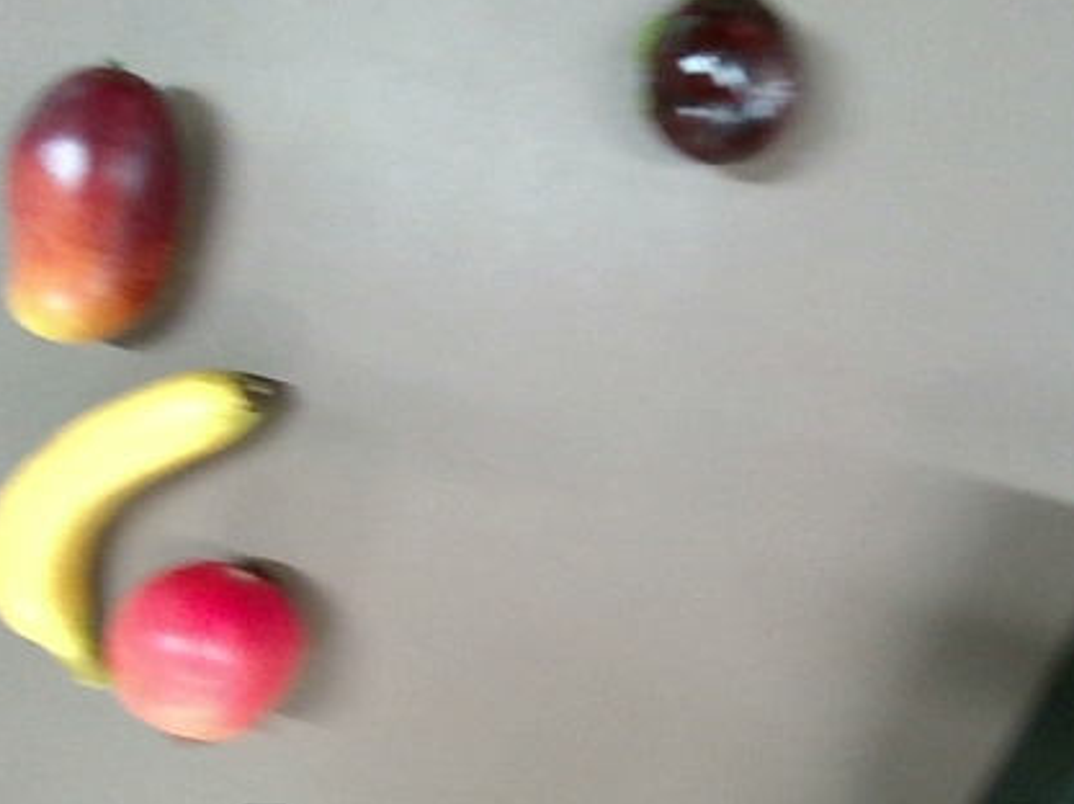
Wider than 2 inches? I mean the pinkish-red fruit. yes
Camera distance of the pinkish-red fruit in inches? 16.6 inches
